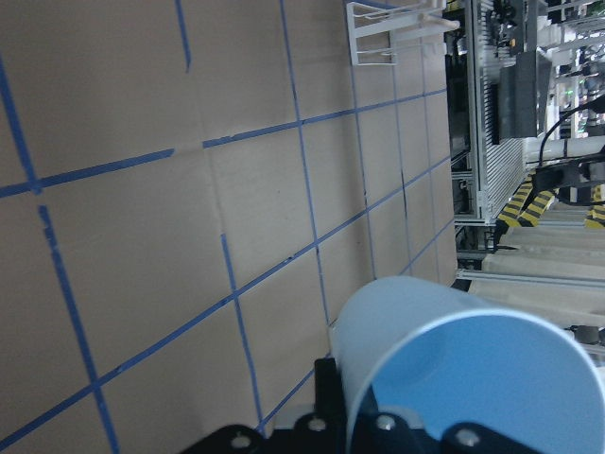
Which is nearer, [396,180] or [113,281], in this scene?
[113,281]

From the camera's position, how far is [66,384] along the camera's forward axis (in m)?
0.483

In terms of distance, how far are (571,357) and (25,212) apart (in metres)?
0.482

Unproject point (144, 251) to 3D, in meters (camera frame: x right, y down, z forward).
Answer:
(-0.206, 0.029, 0.561)

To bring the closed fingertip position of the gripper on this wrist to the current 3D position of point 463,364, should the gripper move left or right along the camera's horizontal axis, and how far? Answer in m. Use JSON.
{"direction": "right", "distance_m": 0.057}

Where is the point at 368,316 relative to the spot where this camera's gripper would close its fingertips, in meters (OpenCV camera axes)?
(0.011, -0.025, 0.001)

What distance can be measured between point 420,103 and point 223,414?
1.074 meters

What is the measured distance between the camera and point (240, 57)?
0.698 metres

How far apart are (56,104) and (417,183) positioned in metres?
1.085

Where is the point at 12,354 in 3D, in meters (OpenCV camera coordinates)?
(-0.293, 0.126, 0.438)

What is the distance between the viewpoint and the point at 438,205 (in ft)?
5.037

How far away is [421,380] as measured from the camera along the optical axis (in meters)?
0.205

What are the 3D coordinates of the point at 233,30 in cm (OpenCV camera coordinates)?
(-11.1, -30.9, 68.4)

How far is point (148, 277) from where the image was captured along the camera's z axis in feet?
1.862

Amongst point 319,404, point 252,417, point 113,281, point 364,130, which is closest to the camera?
point 319,404

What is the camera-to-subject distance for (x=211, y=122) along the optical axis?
650mm

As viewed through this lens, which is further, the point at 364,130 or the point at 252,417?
the point at 364,130

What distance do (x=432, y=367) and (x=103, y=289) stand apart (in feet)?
1.417

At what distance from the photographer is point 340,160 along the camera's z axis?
0.969m

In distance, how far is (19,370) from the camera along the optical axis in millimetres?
443

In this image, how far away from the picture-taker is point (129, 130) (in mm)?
539

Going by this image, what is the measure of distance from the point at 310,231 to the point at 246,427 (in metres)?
0.769

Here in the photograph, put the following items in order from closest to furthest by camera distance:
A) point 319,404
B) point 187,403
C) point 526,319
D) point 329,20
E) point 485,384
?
point 319,404, point 526,319, point 485,384, point 187,403, point 329,20

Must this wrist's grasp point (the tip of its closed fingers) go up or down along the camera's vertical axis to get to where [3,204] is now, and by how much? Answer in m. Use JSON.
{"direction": "up", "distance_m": 0.081}

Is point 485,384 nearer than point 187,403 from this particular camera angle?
Yes

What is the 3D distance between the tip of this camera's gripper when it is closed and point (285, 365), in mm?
692

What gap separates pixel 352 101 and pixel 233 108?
1.297ft
